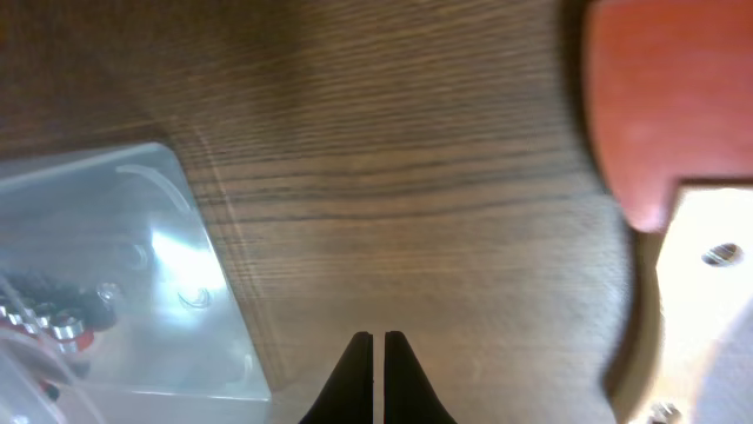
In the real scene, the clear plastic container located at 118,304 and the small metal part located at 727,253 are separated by 29 cm, point to point.
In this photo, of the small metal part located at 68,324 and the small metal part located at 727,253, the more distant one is the small metal part located at 68,324.
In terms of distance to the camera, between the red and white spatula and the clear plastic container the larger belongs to the clear plastic container.
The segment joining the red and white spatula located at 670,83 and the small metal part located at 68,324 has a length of 33 cm.
